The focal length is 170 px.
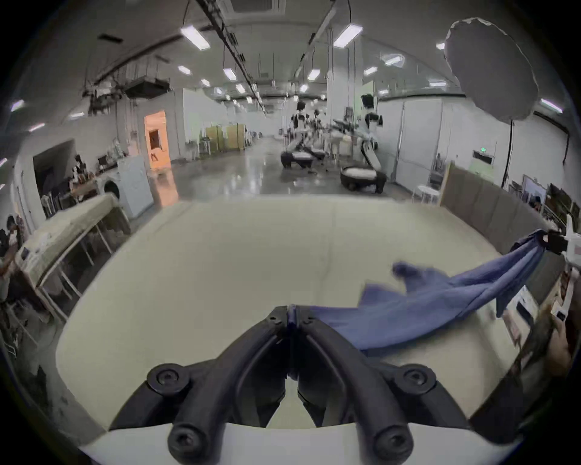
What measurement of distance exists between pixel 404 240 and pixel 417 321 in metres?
0.405

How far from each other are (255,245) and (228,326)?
300mm

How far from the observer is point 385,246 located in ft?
1.886

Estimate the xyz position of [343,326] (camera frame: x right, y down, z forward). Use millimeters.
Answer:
(108, 193, 312)

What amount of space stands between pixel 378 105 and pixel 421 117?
1507mm

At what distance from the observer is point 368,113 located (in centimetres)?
183.5

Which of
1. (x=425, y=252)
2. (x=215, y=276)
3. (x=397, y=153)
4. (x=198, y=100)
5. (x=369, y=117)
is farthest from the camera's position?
(x=198, y=100)

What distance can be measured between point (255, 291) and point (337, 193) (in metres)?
2.215

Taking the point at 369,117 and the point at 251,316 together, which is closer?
the point at 251,316

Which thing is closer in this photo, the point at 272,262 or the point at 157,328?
the point at 157,328

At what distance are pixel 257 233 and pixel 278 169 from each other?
338.7 centimetres

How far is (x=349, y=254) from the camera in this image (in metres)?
0.537

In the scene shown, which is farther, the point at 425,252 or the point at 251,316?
the point at 425,252

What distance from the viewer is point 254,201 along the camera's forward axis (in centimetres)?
89.4

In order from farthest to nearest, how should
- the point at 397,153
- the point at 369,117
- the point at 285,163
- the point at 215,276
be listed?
1. the point at 285,163
2. the point at 397,153
3. the point at 369,117
4. the point at 215,276

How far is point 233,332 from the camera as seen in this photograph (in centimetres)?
31.0

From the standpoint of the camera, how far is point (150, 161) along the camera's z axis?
509.3 centimetres

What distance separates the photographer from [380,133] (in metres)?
3.149

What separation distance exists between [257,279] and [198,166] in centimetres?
538.9

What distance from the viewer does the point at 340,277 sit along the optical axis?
452 mm

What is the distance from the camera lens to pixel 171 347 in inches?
10.00

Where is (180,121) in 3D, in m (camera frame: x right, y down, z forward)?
(-4.018, -4.064, 4.522)

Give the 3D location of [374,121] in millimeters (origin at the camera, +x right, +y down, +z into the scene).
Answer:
(1149, -1526, 1857)
